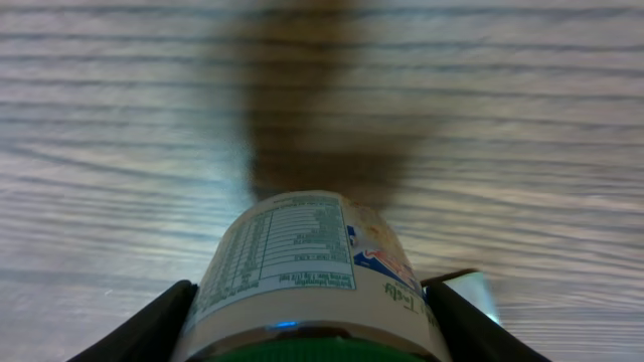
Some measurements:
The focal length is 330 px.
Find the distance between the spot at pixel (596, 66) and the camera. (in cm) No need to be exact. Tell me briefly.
Roughly 10 cm from the viewpoint.
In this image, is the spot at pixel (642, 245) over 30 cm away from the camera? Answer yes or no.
No.
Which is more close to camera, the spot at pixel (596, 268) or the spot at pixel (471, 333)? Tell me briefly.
The spot at pixel (471, 333), by the look of it.
